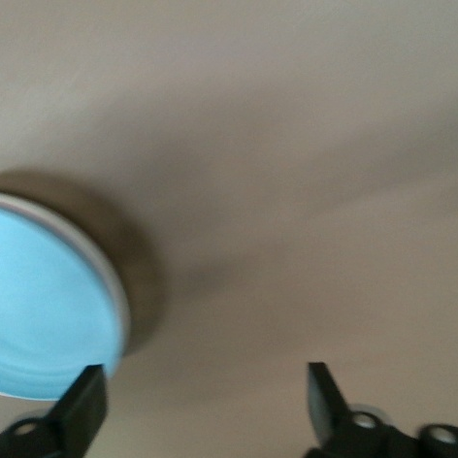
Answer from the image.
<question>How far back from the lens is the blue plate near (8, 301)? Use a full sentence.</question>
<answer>The distance between the lens and the blue plate near (8, 301) is 11.7 inches.</answer>
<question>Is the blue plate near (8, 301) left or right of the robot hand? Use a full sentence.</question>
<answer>The blue plate near (8, 301) lies to the gripper's left.</answer>
